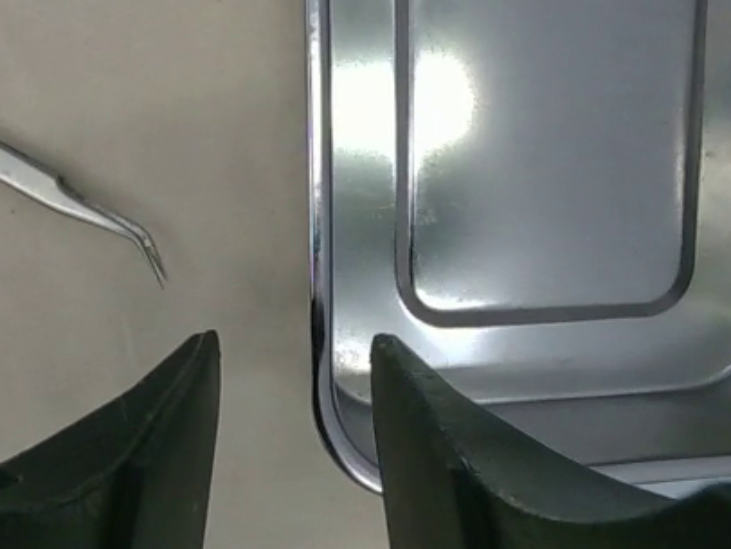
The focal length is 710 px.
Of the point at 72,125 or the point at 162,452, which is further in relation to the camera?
the point at 72,125

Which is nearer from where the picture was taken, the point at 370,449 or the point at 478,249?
the point at 370,449

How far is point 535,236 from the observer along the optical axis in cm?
21.8

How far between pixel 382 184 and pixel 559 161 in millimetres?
54

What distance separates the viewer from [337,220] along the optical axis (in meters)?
0.204

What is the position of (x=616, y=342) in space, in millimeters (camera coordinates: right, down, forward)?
(78, 21, 229)

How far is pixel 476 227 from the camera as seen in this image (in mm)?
214

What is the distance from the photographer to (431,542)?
0.084m

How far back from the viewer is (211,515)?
0.691 feet

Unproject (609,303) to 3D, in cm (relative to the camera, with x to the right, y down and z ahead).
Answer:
(7.5, 0.9, 22.7)

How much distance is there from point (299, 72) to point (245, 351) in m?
0.081

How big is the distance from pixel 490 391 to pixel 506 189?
2.44 inches

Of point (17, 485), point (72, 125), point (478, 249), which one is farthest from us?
point (478, 249)

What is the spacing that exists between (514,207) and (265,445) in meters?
0.102

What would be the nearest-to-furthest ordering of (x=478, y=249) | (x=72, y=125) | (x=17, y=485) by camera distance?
(x=17, y=485) < (x=72, y=125) < (x=478, y=249)

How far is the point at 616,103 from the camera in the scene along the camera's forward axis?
0.217 m

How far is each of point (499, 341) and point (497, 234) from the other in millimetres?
33

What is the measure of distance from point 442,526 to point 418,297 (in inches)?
5.41

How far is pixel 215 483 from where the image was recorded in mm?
209

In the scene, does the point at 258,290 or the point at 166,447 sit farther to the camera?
the point at 258,290

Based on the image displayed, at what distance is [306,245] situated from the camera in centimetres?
20.3

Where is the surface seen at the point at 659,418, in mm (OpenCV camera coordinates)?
(89, 44, 225)

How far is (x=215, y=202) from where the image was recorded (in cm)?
19.6
